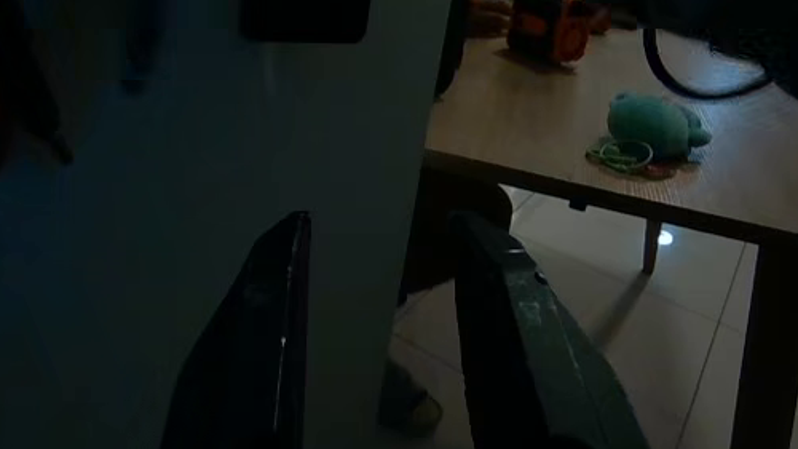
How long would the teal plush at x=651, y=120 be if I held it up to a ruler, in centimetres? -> 8.3 centimetres
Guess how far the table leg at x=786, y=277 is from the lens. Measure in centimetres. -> 49.8 centimetres
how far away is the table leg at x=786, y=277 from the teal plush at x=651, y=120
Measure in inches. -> 6.5 inches
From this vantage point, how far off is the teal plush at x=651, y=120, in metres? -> 0.575 metres
